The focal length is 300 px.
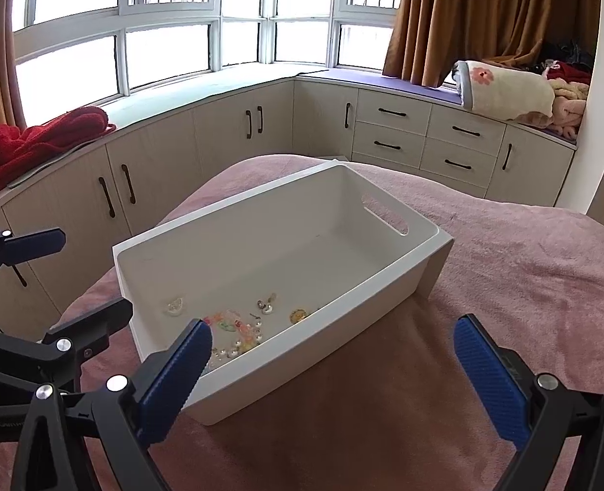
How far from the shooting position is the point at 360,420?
230mm

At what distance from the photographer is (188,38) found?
4.535 ft

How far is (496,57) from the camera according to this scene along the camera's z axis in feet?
3.754

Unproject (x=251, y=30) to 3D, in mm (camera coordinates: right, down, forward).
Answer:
(-419, -1559, 1771)

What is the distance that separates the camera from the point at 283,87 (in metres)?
1.340

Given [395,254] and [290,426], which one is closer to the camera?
[290,426]

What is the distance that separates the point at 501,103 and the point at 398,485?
132.7 cm

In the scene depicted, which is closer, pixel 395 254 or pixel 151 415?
pixel 151 415

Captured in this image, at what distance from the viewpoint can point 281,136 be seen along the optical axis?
58.49 inches

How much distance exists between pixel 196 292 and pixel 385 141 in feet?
4.173

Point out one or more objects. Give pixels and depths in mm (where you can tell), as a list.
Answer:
- pink blanket [530,259]: 337 mm
- red cloth [27,142]

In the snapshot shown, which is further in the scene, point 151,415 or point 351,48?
point 351,48

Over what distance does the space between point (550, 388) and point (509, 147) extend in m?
1.392

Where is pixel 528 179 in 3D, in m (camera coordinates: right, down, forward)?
(1.040, -0.302, 1.076)

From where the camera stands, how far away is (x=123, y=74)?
3.619 ft

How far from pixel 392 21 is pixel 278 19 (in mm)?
855

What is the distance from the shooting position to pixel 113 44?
996 millimetres

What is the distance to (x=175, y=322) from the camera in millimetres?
312
